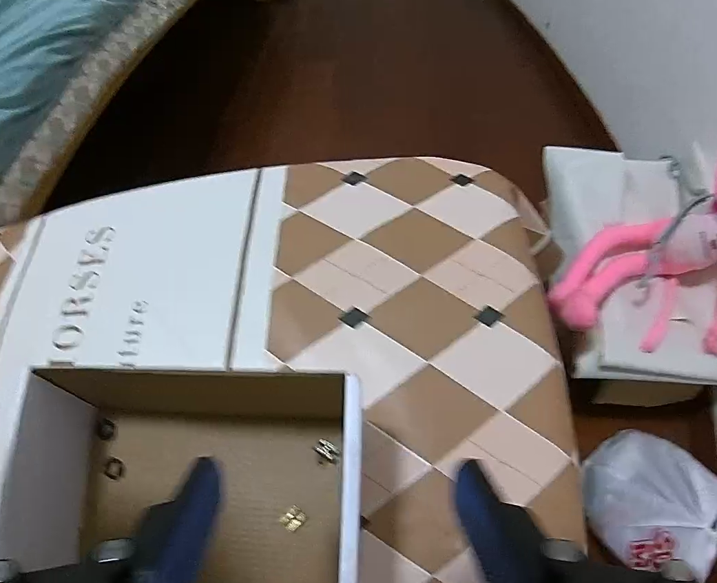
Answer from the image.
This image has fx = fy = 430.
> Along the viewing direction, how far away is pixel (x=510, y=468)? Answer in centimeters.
Approximately 20.4 centimeters.
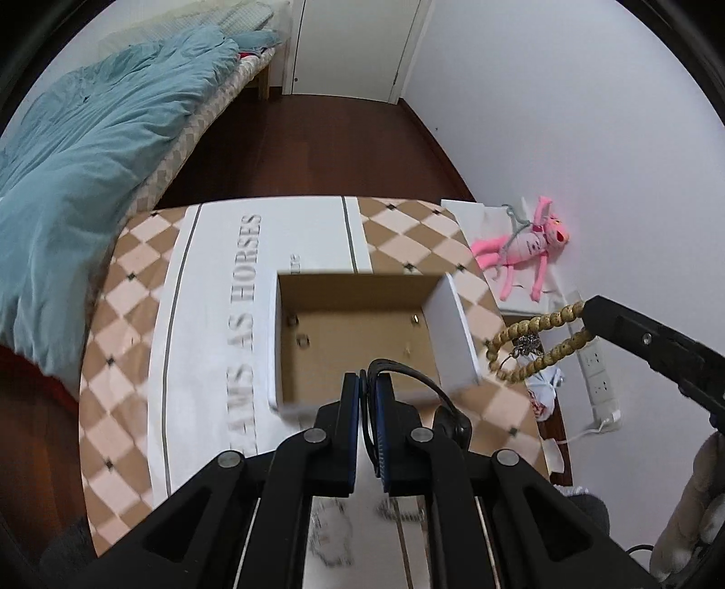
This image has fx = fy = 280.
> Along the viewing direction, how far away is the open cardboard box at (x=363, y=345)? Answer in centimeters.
Approximately 29.6 centimeters.
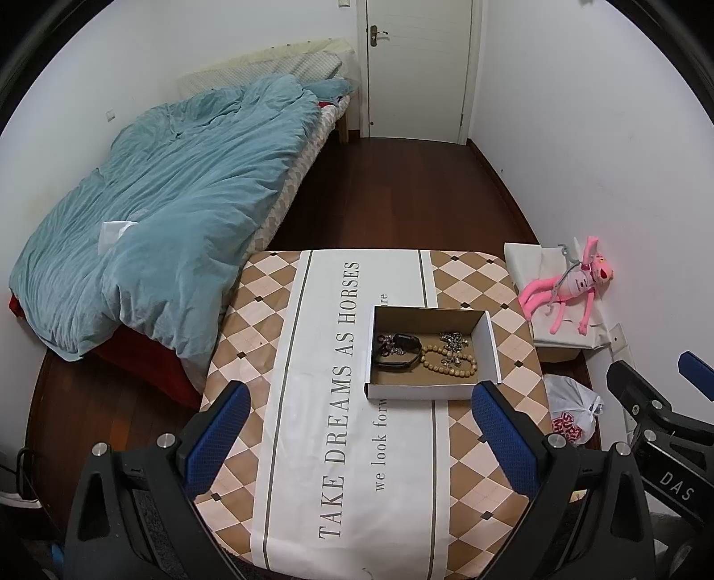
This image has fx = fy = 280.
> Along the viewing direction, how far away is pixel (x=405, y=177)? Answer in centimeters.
Approximately 159.9 centimeters.
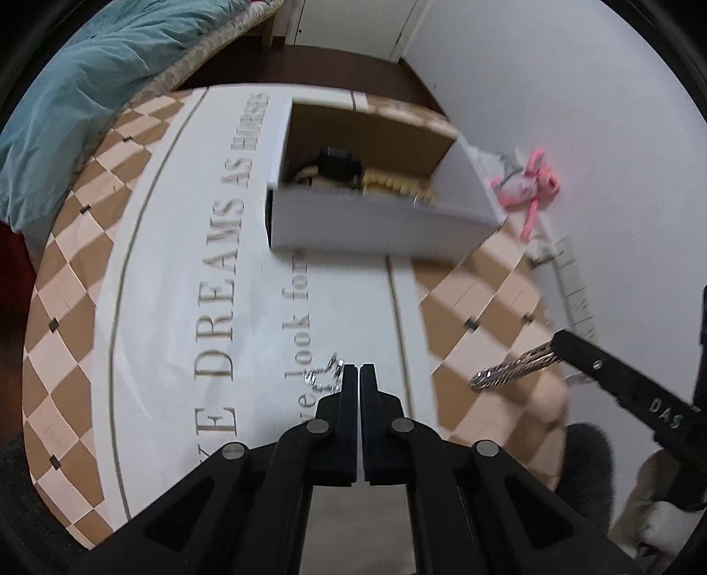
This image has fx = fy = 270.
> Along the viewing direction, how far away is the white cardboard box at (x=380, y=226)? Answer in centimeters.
Approximately 18.5 centimeters.
